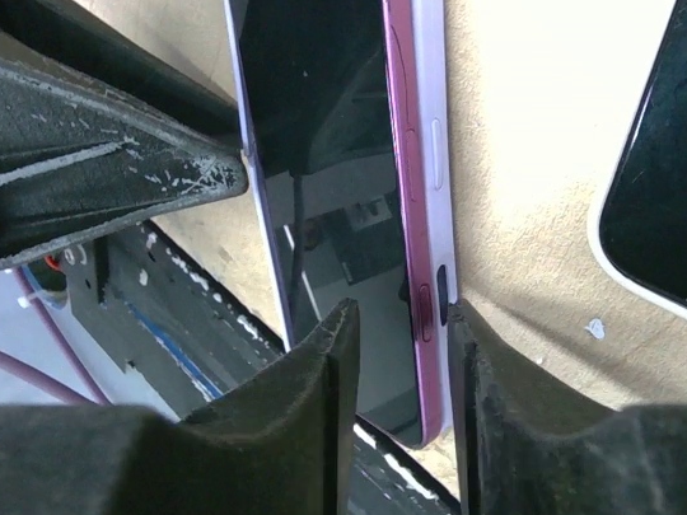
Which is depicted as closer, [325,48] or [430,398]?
[325,48]

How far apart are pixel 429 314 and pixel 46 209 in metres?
0.113

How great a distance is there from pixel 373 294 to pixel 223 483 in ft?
0.395

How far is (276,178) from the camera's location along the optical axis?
0.185 meters

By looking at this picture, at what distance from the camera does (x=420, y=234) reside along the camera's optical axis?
0.488 ft

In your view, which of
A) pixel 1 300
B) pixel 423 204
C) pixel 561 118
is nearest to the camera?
pixel 561 118

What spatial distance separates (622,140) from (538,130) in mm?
25

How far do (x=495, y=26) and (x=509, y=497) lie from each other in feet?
0.350

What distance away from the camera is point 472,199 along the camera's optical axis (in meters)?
0.147

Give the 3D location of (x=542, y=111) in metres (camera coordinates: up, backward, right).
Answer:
(0.034, -0.125, 0.047)

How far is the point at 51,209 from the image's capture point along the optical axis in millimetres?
167

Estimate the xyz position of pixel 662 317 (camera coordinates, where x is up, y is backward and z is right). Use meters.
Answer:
(-0.014, -0.121, 0.075)

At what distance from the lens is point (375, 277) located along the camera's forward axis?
0.165 meters

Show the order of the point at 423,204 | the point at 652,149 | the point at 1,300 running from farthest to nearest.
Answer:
the point at 1,300, the point at 423,204, the point at 652,149

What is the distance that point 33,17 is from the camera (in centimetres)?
16.8

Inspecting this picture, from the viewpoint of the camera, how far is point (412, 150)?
0.140 m

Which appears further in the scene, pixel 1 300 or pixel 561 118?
pixel 1 300

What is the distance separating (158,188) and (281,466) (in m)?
0.128

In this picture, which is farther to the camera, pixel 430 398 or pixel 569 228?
pixel 430 398

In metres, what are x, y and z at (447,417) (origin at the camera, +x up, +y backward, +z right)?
(-0.052, -0.178, 0.034)

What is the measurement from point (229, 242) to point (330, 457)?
0.164 m

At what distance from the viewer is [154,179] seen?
167 millimetres

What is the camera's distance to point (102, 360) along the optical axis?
0.397 m
